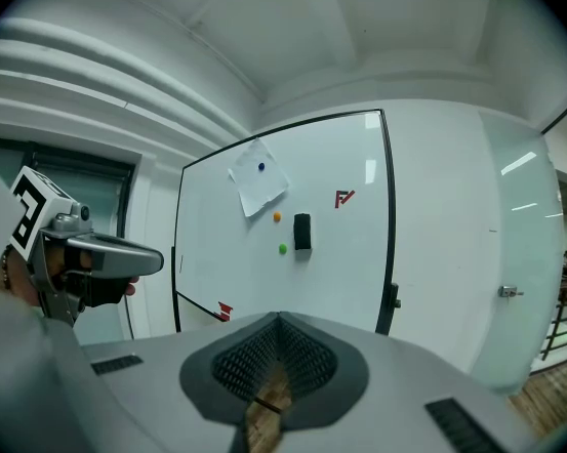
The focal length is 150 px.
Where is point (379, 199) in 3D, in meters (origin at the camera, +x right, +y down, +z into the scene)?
(0.283, -0.082, 0.415)

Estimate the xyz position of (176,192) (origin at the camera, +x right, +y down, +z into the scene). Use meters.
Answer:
(-0.866, -0.289, 1.099)

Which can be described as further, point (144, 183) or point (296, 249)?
point (144, 183)

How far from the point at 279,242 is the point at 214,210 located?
41.1 cm

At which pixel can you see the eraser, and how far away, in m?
(302, 233), 0.481 m

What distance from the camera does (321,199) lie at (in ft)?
1.636

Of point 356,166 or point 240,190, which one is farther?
point 240,190

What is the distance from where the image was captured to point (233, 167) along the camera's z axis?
69.6cm

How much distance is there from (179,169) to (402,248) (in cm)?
179.9

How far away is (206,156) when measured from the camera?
0.846 meters

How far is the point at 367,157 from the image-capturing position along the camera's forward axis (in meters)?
0.438

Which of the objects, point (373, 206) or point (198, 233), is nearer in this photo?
point (373, 206)

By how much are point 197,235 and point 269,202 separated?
0.504 metres

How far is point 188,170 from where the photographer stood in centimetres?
94.0

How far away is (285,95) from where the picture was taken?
1669 mm

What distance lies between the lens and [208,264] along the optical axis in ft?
2.428

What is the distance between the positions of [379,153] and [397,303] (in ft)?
1.491

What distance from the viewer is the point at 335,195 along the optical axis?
0.478 m
